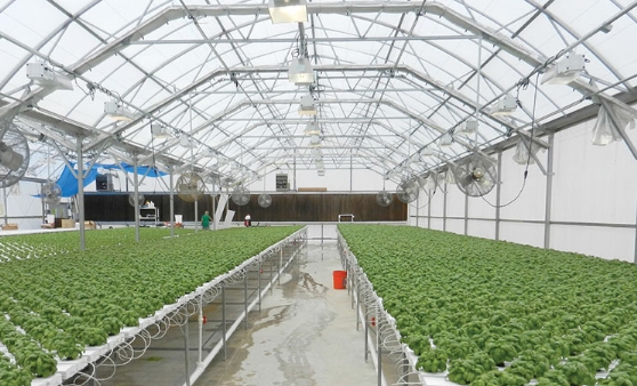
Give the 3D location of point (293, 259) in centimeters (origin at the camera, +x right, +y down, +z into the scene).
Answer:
(-117, 314, 2093)

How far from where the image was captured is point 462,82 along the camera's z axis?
1364 centimetres

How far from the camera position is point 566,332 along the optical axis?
3981mm

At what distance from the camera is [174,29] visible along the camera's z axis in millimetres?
11204

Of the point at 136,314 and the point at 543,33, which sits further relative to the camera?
the point at 543,33

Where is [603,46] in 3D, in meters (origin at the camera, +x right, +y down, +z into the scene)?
(5.49, -2.82, 9.18)

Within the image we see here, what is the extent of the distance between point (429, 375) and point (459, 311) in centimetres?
162

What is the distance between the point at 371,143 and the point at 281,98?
38.6ft

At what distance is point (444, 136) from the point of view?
49.2 feet

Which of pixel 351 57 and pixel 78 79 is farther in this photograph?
pixel 351 57

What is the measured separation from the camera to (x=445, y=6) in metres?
9.63

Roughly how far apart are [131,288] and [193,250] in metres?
5.23

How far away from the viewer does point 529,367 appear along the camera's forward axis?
115 inches

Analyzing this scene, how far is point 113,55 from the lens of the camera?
11.1m

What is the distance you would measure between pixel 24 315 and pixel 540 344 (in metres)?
4.56

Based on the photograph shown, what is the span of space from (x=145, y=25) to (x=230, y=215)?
20136 mm

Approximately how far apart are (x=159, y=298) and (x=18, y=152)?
7.74ft

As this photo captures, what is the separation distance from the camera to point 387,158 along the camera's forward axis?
30751 millimetres

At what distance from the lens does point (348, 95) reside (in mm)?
19944

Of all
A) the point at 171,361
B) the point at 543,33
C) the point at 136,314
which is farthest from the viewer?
the point at 543,33

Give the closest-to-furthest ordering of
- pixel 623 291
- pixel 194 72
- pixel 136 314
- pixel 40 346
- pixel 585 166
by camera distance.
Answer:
pixel 40 346 → pixel 136 314 → pixel 623 291 → pixel 585 166 → pixel 194 72

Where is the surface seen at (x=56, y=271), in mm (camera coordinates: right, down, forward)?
(-4344, 1295, 7205)

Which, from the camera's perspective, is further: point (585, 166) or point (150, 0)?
point (585, 166)
